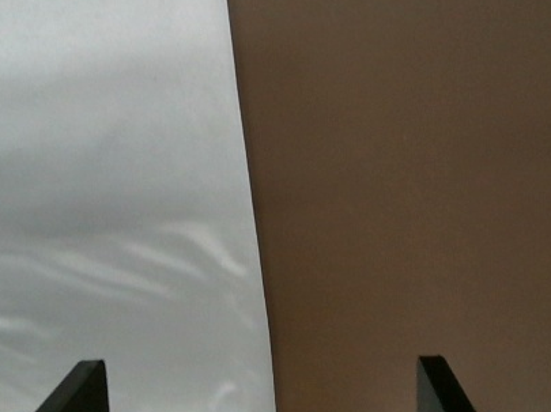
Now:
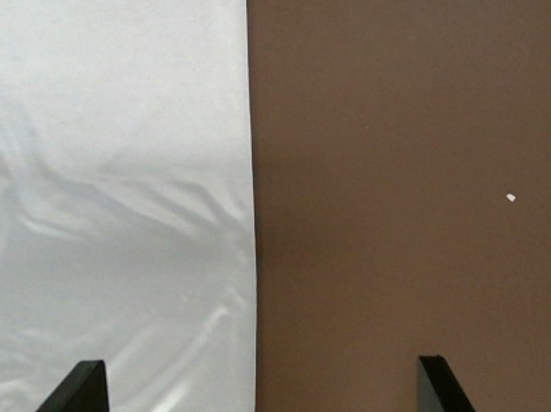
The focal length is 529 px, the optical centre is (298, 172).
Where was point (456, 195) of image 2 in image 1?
[522, 212]
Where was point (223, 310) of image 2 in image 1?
[230, 387]
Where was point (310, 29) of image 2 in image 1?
[321, 6]
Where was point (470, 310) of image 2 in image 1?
[537, 345]
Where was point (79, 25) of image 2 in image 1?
out of view
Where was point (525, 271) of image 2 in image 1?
out of view
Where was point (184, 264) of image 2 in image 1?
[171, 338]
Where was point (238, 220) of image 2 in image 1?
[240, 276]
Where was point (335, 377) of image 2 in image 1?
out of view
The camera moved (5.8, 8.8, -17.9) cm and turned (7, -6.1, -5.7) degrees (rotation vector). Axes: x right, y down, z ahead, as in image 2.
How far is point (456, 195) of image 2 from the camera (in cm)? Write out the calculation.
Match in image 1: (522, 212)
Lens distortion: small
Without the rotation = (522, 212) rotated by (-7, 6.1, 5.7) degrees = (588, 309)
Shift in x = 588 − 456 = 132 px
Pixels from centre = 588 − 298 = 290 px
Depth = (focal length × move right − pixels from centre × move ahead) / shift = (529 × 5.8 − 290 × (-17.9)) / 132 = (3068.2 − (-5191)) / 132 = 8259.2 / 132 = 62.6 cm
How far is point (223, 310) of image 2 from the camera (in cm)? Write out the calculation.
Match in image 1: (230, 387)
Lens distortion: small
Without the rotation = (230, 387) rotated by (-7, 6.1, 5.7) degrees = (259, 458)
Shift in y = 458 − 310 = 148 px
Pixels from centre = 458 − 172 = 286 px
Depth = (focal length × move down − pixels from centre × move ahead) / shift = (529 × 8.8 − 286 × (-17.9)) / 148 = (4655.2 − (-5119.4)) / 148 = 9774.6 / 148 = 66.0 cm
